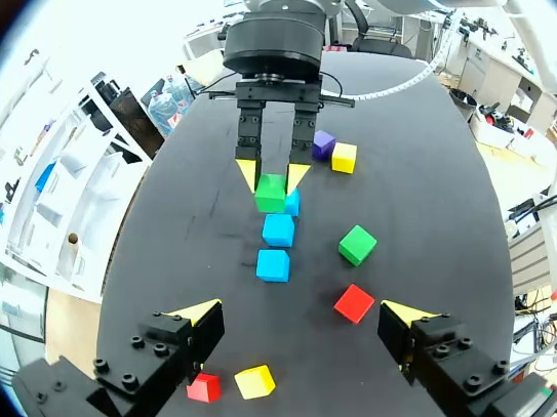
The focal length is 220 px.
<question>Distance of the surface at x=455, y=255 from the lens? Round it.</question>
<answer>The estimated depth of the surface at x=455, y=255 from the camera is 8 in.</answer>
<question>More than 20 in between the camera and the surface at x=390, y=197? Reply YES or NO.</question>
<answer>NO</answer>
<question>Tell me how far it is between the surface at x=256, y=235 and the surface at x=392, y=397. Round it.</question>
<answer>Measured in 3D, the distance from the surface at x=256, y=235 to the surface at x=392, y=397 is 10 in.</answer>
<question>I'd like to know how much farther the surface at x=449, y=265 is than the surface at x=398, y=389 from where the camera is. Round it.</question>
<answer>From the viewpoint, the surface at x=449, y=265 is farther than the surface at x=398, y=389 by approximately 2 in.</answer>
<question>Can you tell me which is farther away, the surface at x=392, y=397 or the surface at x=143, y=306?</question>
<answer>As for the surface at x=392, y=397 and the surface at x=143, y=306, the farther away is the surface at x=143, y=306.</answer>
